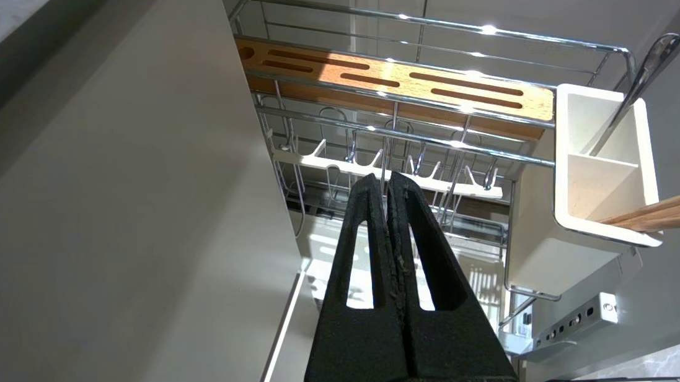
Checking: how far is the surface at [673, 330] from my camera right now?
About 38.9 centimeters
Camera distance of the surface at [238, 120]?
About 24.0 centimeters
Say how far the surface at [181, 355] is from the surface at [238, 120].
About 13.6 centimeters
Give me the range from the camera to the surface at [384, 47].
About 60.9 centimeters
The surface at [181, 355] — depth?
About 21.3 centimeters
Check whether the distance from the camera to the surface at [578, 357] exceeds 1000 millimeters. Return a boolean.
False
